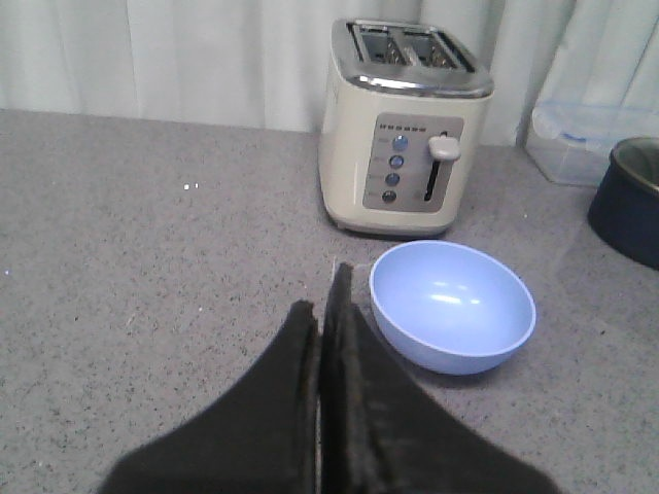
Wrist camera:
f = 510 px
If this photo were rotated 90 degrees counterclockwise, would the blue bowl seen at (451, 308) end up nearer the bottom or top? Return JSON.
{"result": "top"}
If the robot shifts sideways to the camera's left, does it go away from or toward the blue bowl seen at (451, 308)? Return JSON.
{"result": "away from"}
